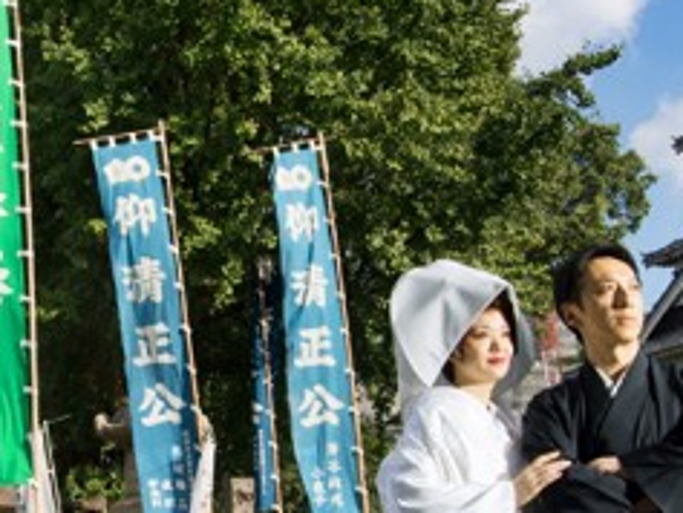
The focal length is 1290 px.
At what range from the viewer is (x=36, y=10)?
52.7ft

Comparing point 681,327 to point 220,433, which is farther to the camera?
point 681,327

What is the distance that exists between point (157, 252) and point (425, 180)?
447 cm

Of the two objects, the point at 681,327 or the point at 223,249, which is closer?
the point at 223,249

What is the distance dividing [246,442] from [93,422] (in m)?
2.23

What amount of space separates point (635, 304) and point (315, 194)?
9447 mm

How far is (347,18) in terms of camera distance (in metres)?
15.9

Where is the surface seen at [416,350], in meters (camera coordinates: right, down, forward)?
(0.20, 0.26, 3.71)

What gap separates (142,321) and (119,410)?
4.52 meters

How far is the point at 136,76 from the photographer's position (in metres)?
15.2

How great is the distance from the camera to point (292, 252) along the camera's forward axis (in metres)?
12.8

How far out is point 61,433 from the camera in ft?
59.3

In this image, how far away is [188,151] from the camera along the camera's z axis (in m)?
15.2

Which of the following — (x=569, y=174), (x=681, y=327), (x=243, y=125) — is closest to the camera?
(x=243, y=125)

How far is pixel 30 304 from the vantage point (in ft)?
40.3

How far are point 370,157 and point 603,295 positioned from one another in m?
11.5

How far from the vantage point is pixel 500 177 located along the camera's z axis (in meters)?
17.1

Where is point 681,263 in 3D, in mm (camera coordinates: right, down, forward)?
(8667, 256, 36147)

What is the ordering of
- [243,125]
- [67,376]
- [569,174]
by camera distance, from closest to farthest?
1. [243,125]
2. [67,376]
3. [569,174]

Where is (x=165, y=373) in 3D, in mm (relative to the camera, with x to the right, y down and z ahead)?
(-1671, 1108, 12225)

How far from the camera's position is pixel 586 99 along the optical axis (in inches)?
773

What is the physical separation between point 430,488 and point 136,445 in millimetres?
9017

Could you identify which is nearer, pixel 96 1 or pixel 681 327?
pixel 96 1
